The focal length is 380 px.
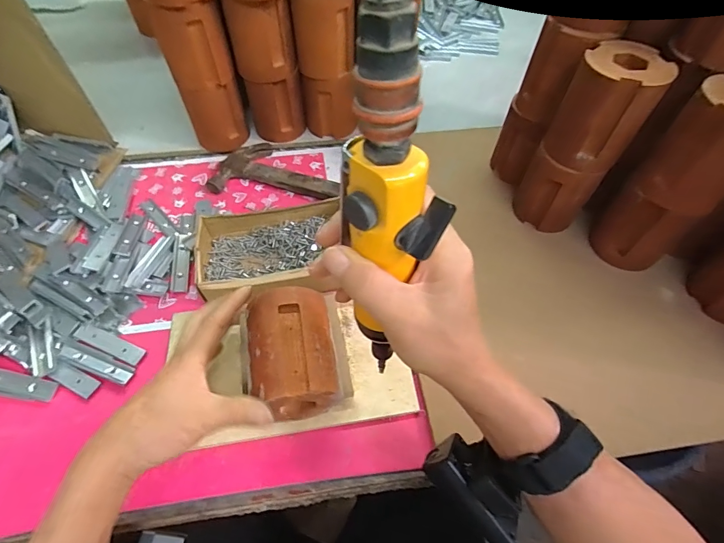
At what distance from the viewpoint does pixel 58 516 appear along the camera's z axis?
0.779 feet

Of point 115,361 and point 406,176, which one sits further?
point 115,361

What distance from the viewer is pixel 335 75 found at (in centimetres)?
50.9

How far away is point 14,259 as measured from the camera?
1.482ft

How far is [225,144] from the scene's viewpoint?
0.567m

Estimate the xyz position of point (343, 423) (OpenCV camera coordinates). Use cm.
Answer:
(-1.7, 14.4, 36.5)

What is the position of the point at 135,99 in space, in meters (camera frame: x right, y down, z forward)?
(-0.382, -0.290, 0.647)

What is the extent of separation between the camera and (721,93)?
0.322 meters

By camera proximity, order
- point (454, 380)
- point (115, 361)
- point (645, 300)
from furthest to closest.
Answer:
point (645, 300)
point (115, 361)
point (454, 380)

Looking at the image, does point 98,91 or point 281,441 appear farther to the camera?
point 98,91

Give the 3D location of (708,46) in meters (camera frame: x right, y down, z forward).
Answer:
(0.307, -0.199, 0.340)

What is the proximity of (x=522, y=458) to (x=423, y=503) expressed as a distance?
247 mm

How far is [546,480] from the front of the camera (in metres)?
0.229

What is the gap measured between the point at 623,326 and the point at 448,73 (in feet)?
1.655

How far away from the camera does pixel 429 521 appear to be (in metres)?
0.426

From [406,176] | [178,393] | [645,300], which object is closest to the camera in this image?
[406,176]

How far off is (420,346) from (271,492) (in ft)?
0.759

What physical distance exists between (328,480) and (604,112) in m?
0.422

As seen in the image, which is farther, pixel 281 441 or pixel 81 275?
pixel 81 275

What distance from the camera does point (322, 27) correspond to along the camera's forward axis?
1.511 ft

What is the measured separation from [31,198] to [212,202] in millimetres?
225

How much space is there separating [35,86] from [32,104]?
0.041m

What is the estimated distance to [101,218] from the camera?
0.488 meters
